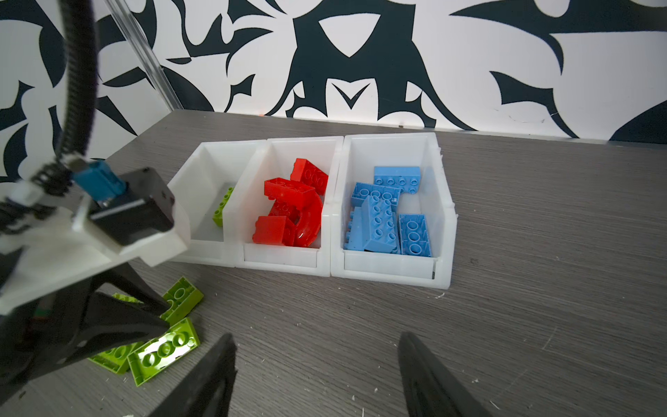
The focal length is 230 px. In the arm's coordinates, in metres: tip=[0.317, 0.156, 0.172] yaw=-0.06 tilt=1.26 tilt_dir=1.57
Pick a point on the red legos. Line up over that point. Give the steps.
Red legos: at (292, 206)
Spot straight below the gripper: (351, 406)
Error right in the picture ≈ -0.051 m
Error up in the picture ≈ 0.186 m
Picture right, in the arm's axes = (cos(yaw), sin(yaw)) = (cos(-0.06), sin(-0.06)) = (0.998, -0.060)
Picture up, in the arm's axes = (-sin(yaw), cos(yaw)) = (0.060, 0.998)
Move = error right · picture right + error up · picture up = -0.051 · (0.998, -0.060) + 0.186 · (0.060, 0.998) = (-0.040, 0.189) m
Goal = tip + move = (0.317, 0.156) + (-0.040, 0.189) = (0.277, 0.345) m
Distance to move = √((-0.040)² + 0.189²) = 0.193 m
Lined up before the move (within 0.02 m)? 0.193 ≥ 0.02, so no
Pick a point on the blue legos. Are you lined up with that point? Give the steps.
Blue legos: at (386, 213)
Spot straight below the gripper: (351, 406)
Error right in the picture ≈ 0.063 m
Error up in the picture ≈ 0.160 m
Picture right, in the arm's axes = (cos(yaw), sin(yaw)) = (cos(-0.06), sin(-0.06)) = (0.998, -0.060)
Picture up, in the arm's axes = (-sin(yaw), cos(yaw)) = (0.060, 0.998)
Move = error right · picture right + error up · picture up = 0.063 · (0.998, -0.060) + 0.160 · (0.060, 0.998) = (0.072, 0.156) m
Goal = tip + move = (0.317, 0.156) + (0.072, 0.156) = (0.389, 0.312) m
Distance to move = √(0.072² + 0.156²) = 0.172 m
Lined up (within 0.02 m)? 0.172 ≥ 0.02, so no
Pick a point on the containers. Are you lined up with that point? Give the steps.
Containers: at (444, 216)
Spot straight below the gripper: (351, 406)
Error right in the picture ≈ 0.111 m
Error up in the picture ≈ 0.124 m
Picture right, in the arm's axes = (cos(yaw), sin(yaw)) = (cos(-0.06), sin(-0.06)) = (0.998, -0.060)
Picture up, in the arm's axes = (-sin(yaw), cos(yaw)) = (0.060, 0.998)
Move = error right · picture right + error up · picture up = 0.111 · (0.998, -0.060) + 0.124 · (0.060, 0.998) = (0.118, 0.117) m
Goal = tip + move = (0.317, 0.156) + (0.118, 0.117) = (0.435, 0.273) m
Distance to move = √(0.118² + 0.117²) = 0.166 m
Lined up (within 0.02 m)? 0.166 ≥ 0.02, so no
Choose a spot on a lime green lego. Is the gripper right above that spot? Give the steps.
Lime green lego: at (164, 352)
Spot straight below the gripper: (351, 406)
Error right in the picture ≈ -0.192 m
Error up in the picture ≈ 0.047 m
Picture right, in the arm's axes = (cos(yaw), sin(yaw)) = (cos(-0.06), sin(-0.06)) = (0.998, -0.060)
Picture up, in the arm's axes = (-sin(yaw), cos(yaw)) = (0.060, 0.998)
Move = error right · picture right + error up · picture up = -0.192 · (0.998, -0.060) + 0.047 · (0.060, 0.998) = (-0.189, 0.058) m
Goal = tip + move = (0.317, 0.156) + (-0.189, 0.058) = (0.128, 0.214) m
Distance to move = √((-0.189)² + 0.058²) = 0.198 m
Lined up (within 0.02 m)? 0.198 ≥ 0.02, so no
